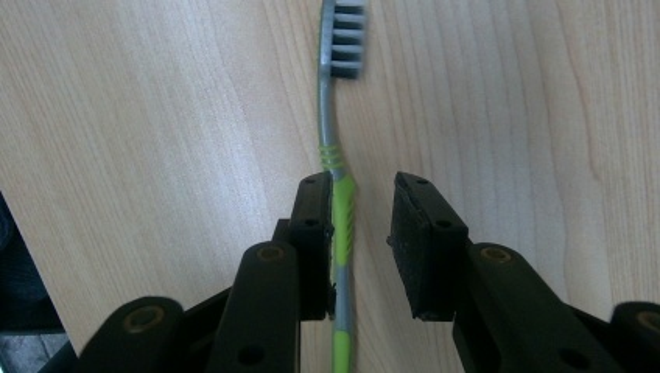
[request] Tell me how far into the scene the toothbrush sits, measured from the camera. (in metres) Number only. Not visible? Then just say absent.
[reply] 0.135
[request] quick q: the point at (182, 224) under 0.27 m from the cam?
[reply] Yes.
